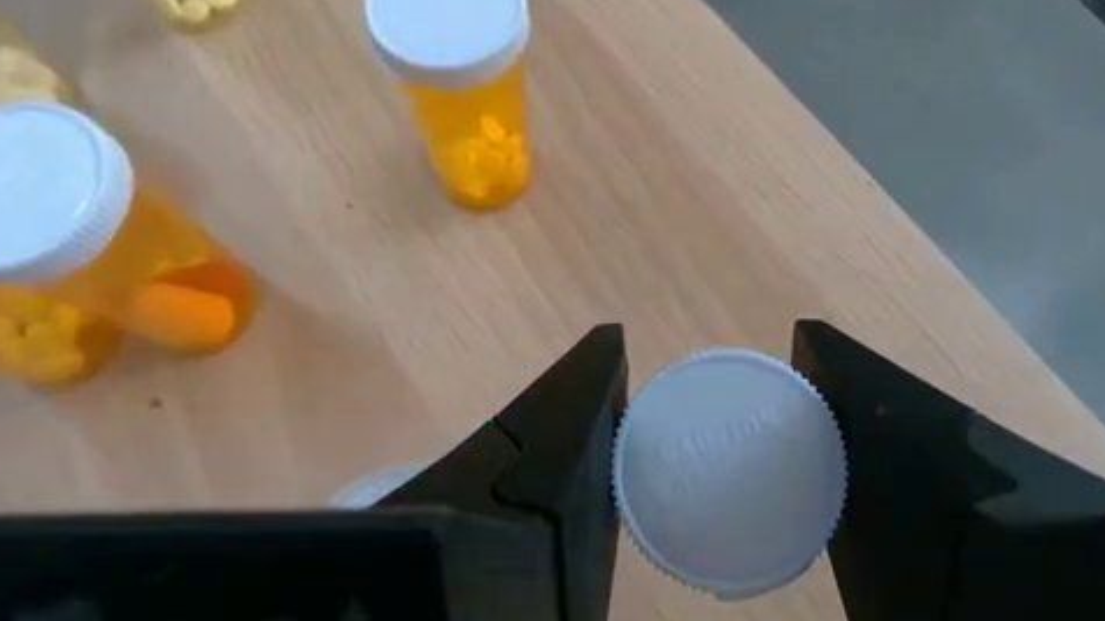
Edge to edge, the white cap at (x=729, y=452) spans 0.023 metres.
